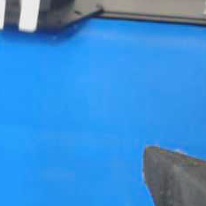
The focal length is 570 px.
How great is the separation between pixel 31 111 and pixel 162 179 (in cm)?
47.6

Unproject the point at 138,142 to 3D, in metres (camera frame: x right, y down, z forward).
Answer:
(0.036, 0.040, 0.594)

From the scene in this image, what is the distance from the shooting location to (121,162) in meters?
0.565

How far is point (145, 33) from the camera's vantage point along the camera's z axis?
0.774 m

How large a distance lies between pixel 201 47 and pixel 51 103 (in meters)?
0.244

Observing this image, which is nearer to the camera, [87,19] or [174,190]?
[174,190]

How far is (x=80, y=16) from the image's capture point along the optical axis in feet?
2.462

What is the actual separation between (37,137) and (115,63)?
173mm

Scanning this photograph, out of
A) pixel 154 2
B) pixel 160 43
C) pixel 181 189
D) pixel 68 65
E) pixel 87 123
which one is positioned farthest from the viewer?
pixel 154 2

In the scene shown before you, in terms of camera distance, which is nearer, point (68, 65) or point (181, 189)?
point (181, 189)

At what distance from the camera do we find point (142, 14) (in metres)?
0.799

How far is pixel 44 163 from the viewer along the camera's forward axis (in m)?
0.546

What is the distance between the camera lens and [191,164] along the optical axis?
13.0 centimetres

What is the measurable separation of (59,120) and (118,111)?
0.069 m

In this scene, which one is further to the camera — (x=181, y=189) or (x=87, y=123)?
(x=87, y=123)

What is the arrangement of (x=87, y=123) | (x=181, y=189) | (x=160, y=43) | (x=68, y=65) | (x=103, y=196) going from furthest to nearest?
1. (x=160, y=43)
2. (x=68, y=65)
3. (x=87, y=123)
4. (x=103, y=196)
5. (x=181, y=189)

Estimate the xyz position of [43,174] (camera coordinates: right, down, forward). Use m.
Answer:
(-0.055, 0.067, 0.534)

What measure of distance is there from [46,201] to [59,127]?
0.105 m

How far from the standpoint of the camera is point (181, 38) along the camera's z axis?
777 millimetres

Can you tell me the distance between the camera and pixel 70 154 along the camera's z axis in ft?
1.846

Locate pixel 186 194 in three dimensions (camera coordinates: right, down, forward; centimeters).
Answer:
(1.8, 1.9, 12.2)

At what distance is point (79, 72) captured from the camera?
2.220 ft

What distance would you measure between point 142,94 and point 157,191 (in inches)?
20.50
